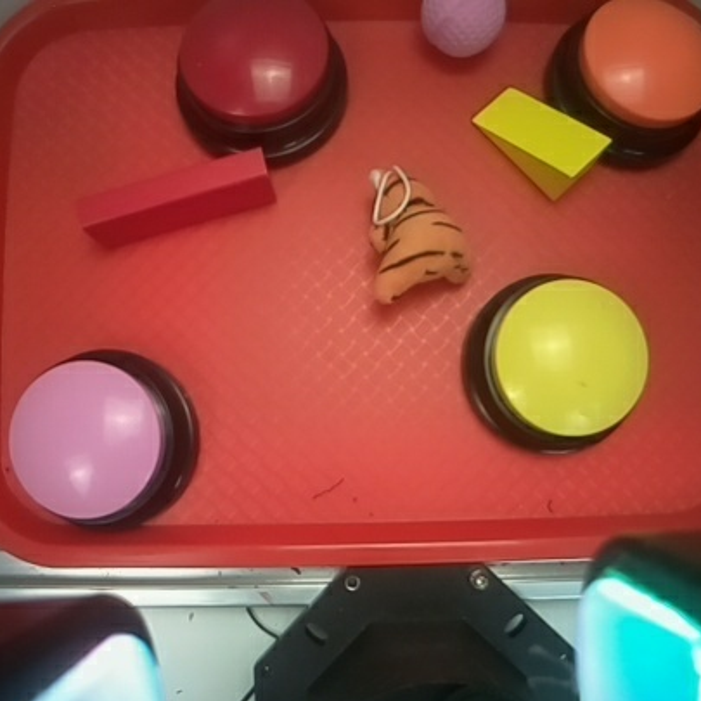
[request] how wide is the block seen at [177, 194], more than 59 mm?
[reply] no
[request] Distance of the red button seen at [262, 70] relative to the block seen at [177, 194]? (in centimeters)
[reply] 7.1 cm or so.
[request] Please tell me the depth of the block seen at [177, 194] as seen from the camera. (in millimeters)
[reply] 267 mm, roughly.
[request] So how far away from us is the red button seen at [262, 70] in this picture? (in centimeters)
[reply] About 26.2 cm.
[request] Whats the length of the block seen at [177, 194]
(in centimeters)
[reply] 9.2 cm or so.
